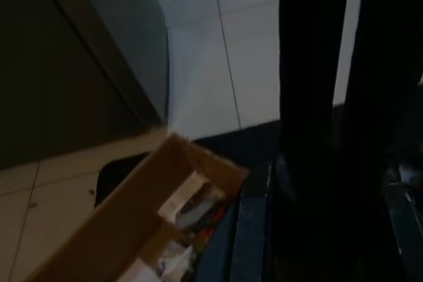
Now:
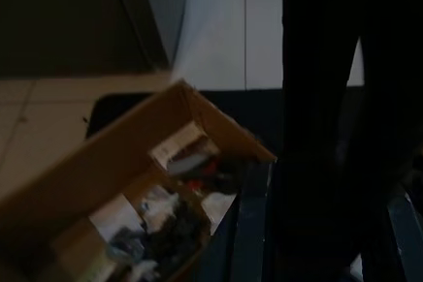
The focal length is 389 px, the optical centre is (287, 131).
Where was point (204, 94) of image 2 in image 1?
[198, 142]
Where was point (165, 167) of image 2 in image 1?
[174, 221]
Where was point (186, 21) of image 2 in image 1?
[173, 76]
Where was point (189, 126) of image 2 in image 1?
[192, 177]
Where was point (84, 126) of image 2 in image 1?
[92, 198]
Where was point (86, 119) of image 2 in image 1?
[93, 191]
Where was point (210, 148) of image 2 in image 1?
[215, 194]
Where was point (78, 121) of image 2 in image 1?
[85, 194]
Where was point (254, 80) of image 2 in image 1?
[248, 119]
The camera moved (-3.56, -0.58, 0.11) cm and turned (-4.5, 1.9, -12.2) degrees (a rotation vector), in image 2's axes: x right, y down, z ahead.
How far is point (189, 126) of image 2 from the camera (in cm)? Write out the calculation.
Same point in image 1: (192, 177)
Lens distortion: small
Corrected for the turn = (192, 177) rotated by (4.5, -1.9, 12.2) degrees = (174, 124)
Parallax in x = 174 - 189 = -15 px
Pixels from centre = 174 - 287 = -113 px
Depth = (focal length * move right - pixels from centre * move ahead) / parallax = (389 * (-3.56) - (-113) * 0.11) / (-15) = (-1384.84 - (-12.43)) / (-15) = -1372.41 / (-15) = 91.5 cm
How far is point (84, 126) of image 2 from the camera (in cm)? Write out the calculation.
Same point in image 1: (92, 198)
Lens distortion: small
Corrected for the turn = (92, 198) rotated by (4.5, -1.9, 12.2) degrees = (70, 124)
Parallax in x = 70 - 84 = -14 px
Pixels from centre = 70 - 287 = -217 px
Depth = (focal length * move right - pixels from centre * move ahead) / parallax = (389 * (-3.56) - (-217) * 0.11) / (-14) = (-1384.84 - (-23.87)) / (-14) = -1360.97 / (-14) = 97.2 cm
